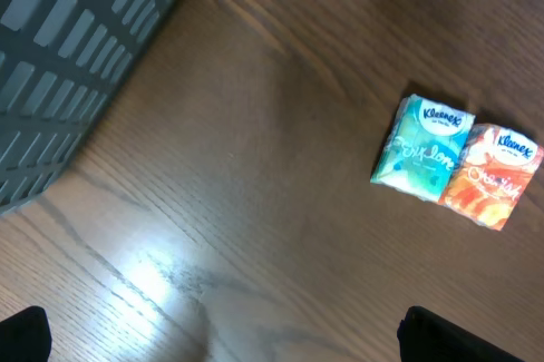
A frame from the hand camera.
Operator: open gripper how much for the orange Kleenex pack at pixel 502,156, in cm?
Robot: 5.4 cm
Operator: need width of the teal tissue pack at pixel 415,168
(in cm)
Robot: 5.4 cm
Operator: Estimate depth: the teal tissue pack at pixel 415,168. (in cm)
Robot: 28.4 cm
